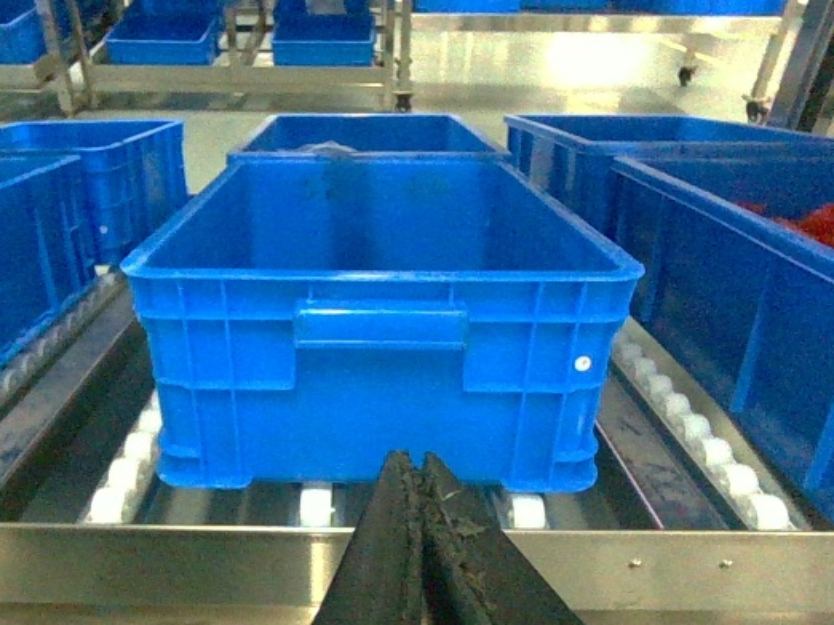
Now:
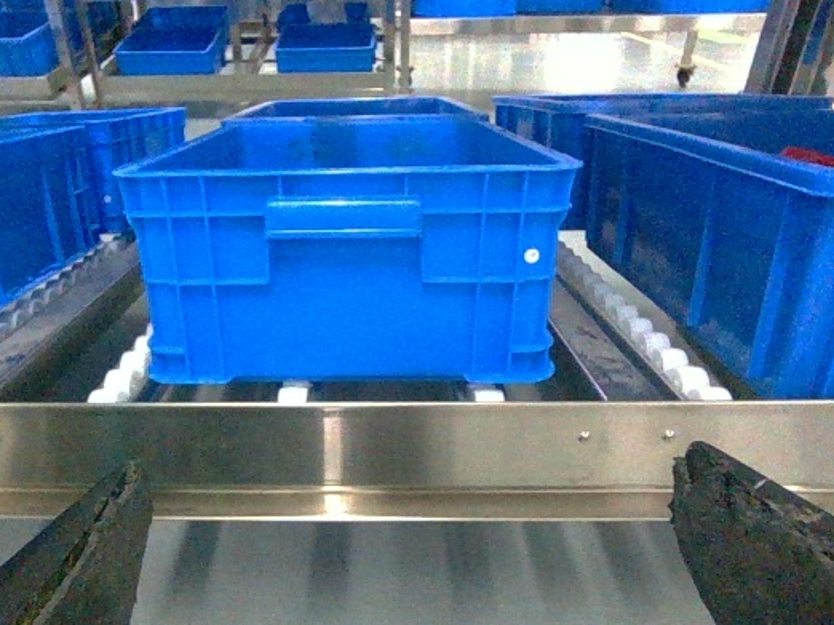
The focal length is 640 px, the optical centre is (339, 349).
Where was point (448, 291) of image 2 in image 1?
[490, 399]
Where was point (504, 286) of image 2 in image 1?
[552, 396]
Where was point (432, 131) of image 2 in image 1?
[452, 175]
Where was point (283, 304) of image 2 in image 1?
[309, 408]
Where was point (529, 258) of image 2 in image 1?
[580, 366]
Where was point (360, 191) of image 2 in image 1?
[400, 297]
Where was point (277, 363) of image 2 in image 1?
[298, 466]
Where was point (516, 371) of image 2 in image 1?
[559, 480]
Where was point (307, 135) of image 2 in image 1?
[319, 173]
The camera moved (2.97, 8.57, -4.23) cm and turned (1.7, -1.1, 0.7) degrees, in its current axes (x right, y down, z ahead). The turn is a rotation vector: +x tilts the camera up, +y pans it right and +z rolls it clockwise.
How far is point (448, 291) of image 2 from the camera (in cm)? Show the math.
Same point in image 1: (490, 399)
Lens distortion: small
Without the rotation = (490, 399) rotated by (-1.7, 1.1, -0.7) degrees = (504, 416)
Shift in y = 416 - 291 = 125 px
Pixels from centre = 416 - 349 = 67 px
Depth = (focal length * move down - pixels from centre * move ahead) / shift = (640 * 8.57 - 67 * (-4.23)) / 125 = (5484.8 - (-283.41)) / 125 = 5768.21 / 125 = 46.1 cm
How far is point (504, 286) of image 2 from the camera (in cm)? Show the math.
Same point in image 1: (552, 396)
Lens distortion: small
Without the rotation = (552, 396) rotated by (-1.7, 1.1, -0.7) degrees = (567, 413)
Shift in y = 413 - 286 = 127 px
Pixels from centre = 413 - 349 = 64 px
Depth = (focal length * move down - pixels from centre * move ahead) / shift = (640 * 8.57 - 64 * (-4.23)) / 127 = (5484.8 - (-270.72)) / 127 = 5755.52 / 127 = 45.3 cm
